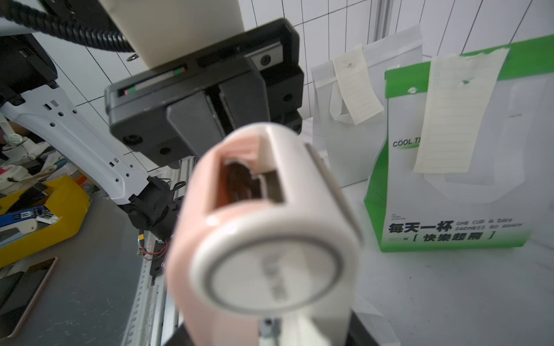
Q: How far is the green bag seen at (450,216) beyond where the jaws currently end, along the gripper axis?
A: around 165 millimeters
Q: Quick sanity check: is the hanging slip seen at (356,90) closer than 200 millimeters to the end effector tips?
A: no
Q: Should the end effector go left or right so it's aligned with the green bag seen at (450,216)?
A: right
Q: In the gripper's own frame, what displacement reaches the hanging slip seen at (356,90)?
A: right: 173 millimeters, up: 53 millimeters, forward: 358 millimeters
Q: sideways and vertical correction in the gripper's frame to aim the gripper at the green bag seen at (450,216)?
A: right: 263 millimeters, down: 91 millimeters
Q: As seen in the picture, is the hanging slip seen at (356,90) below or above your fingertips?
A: above
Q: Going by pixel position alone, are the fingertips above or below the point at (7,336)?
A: above
